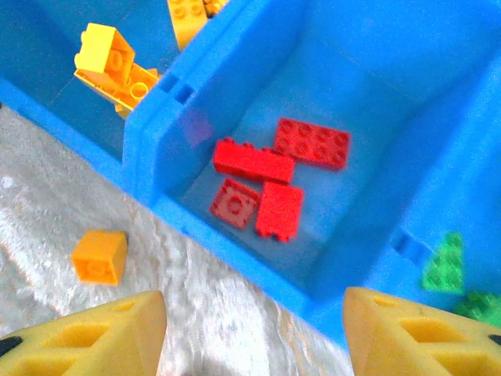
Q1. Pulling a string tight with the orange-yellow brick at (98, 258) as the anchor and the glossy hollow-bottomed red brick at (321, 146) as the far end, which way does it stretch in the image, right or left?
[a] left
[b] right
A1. [b]

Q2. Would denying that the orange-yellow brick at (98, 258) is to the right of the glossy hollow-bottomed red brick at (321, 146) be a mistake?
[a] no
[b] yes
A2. [a]

